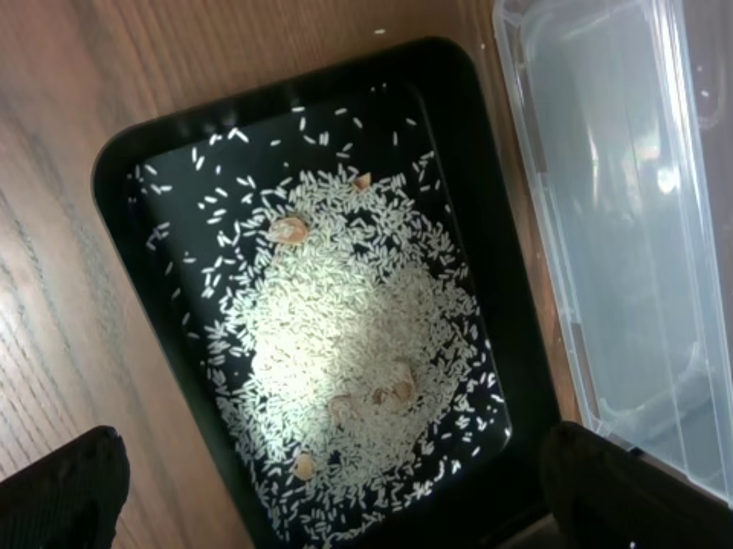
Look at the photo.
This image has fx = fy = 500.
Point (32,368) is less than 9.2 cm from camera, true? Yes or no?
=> no
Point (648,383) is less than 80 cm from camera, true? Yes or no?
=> yes
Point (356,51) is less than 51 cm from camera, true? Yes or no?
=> yes
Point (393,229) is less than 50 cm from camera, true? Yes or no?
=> yes
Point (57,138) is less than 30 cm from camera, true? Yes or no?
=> yes
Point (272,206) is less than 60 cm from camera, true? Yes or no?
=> yes
